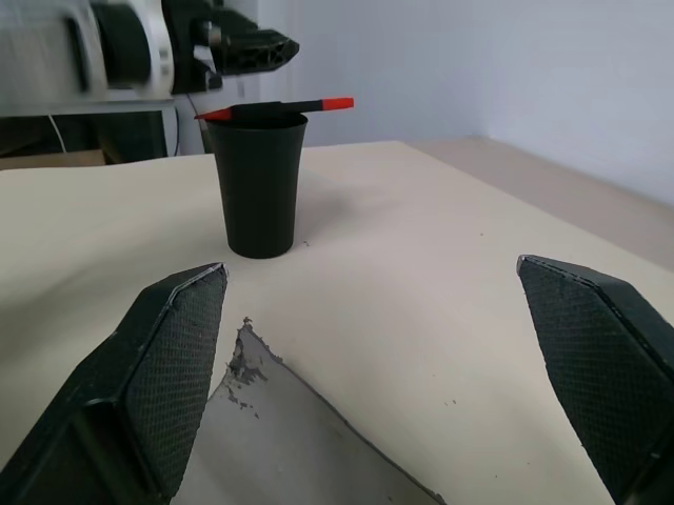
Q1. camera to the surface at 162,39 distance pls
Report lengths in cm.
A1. Roughly 23.7 cm.

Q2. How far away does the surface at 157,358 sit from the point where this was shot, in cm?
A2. About 6.5 cm.

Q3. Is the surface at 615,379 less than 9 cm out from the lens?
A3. Yes.

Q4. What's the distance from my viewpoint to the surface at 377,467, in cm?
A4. It's about 18.3 cm away.

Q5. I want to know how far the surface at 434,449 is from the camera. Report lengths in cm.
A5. Depth: 19.9 cm.

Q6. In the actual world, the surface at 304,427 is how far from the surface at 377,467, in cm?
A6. Roughly 3.7 cm in a straight line.

